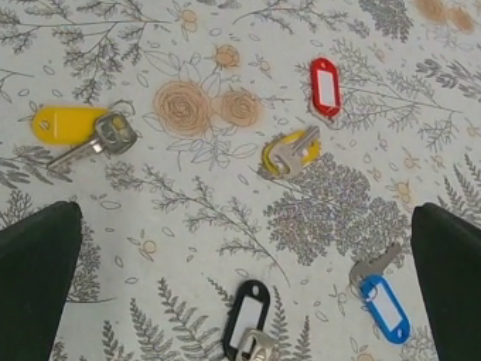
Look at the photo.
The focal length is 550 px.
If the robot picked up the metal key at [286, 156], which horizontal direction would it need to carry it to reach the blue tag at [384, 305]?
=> Right
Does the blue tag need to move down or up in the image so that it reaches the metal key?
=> Up
